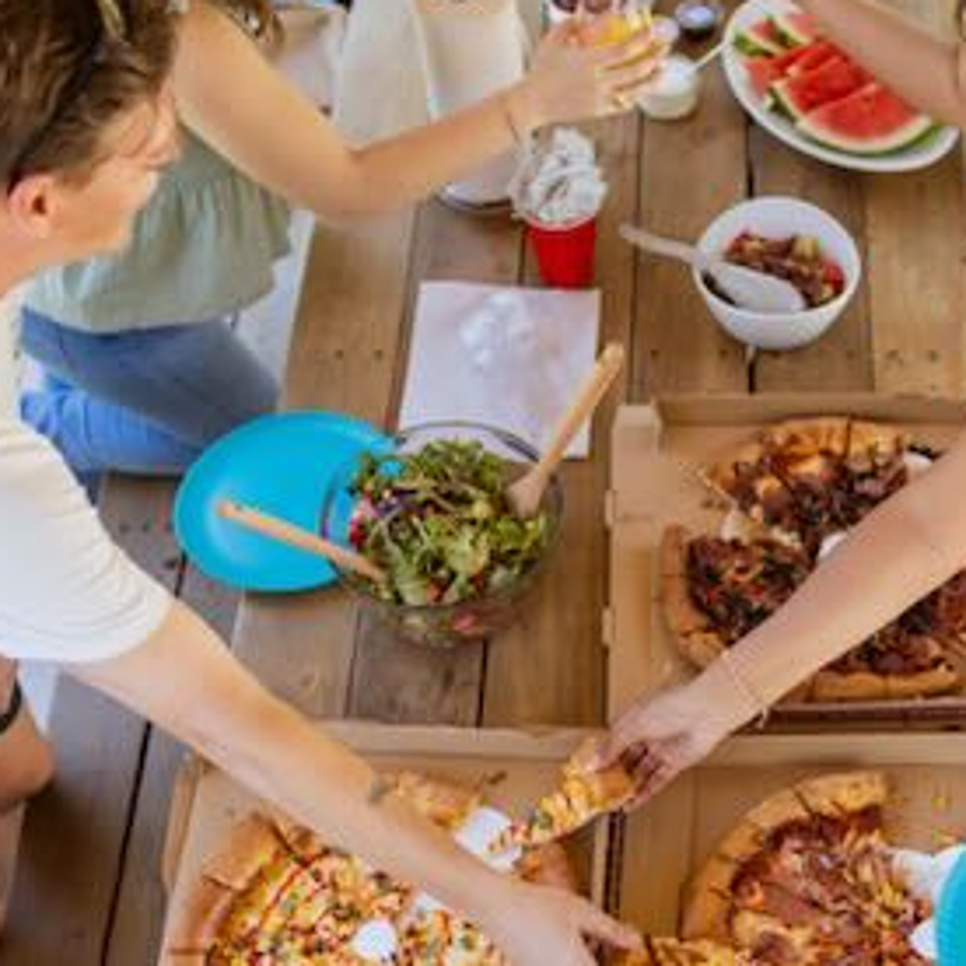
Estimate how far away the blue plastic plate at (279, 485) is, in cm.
216.0
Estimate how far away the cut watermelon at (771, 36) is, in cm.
260.9
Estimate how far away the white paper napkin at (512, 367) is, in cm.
230.7
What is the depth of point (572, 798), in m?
1.802
